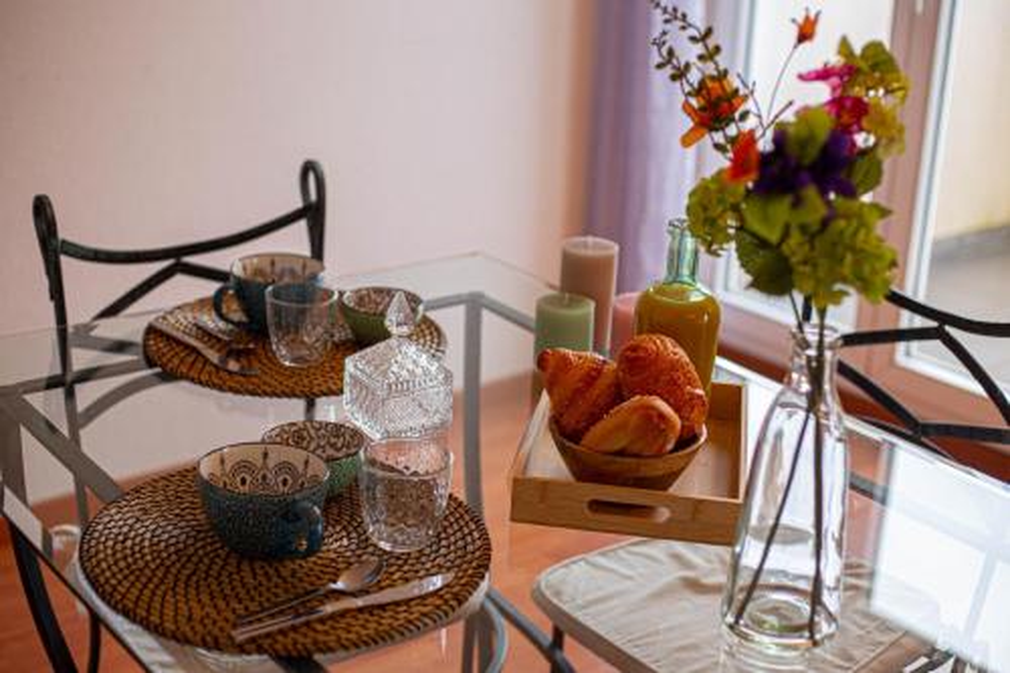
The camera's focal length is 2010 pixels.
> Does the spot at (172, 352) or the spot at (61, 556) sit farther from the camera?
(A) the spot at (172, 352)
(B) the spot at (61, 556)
(A) the spot at (172, 352)
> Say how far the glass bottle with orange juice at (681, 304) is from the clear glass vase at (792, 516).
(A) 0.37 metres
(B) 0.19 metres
(A) 0.37 metres
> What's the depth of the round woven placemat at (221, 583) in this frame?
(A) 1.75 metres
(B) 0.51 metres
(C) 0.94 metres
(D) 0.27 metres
(A) 1.75 metres
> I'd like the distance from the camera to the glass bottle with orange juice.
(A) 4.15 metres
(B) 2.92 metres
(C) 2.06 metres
(C) 2.06 metres
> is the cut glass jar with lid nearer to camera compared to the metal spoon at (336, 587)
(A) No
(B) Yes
(A) No
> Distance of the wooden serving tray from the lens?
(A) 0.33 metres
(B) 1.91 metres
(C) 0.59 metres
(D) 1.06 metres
(B) 1.91 metres
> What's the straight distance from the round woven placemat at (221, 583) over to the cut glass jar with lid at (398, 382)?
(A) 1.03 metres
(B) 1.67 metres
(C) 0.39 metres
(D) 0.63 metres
(C) 0.39 metres
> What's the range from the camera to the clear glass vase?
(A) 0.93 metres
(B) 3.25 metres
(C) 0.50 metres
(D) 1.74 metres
(D) 1.74 metres
